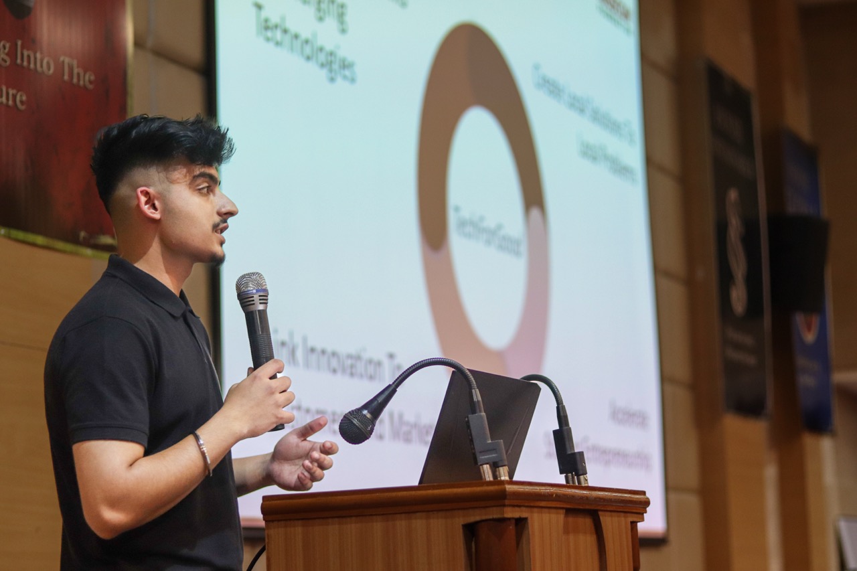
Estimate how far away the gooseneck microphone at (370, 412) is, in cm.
473.9
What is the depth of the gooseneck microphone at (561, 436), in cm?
504.2
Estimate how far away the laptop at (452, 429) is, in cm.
484.6
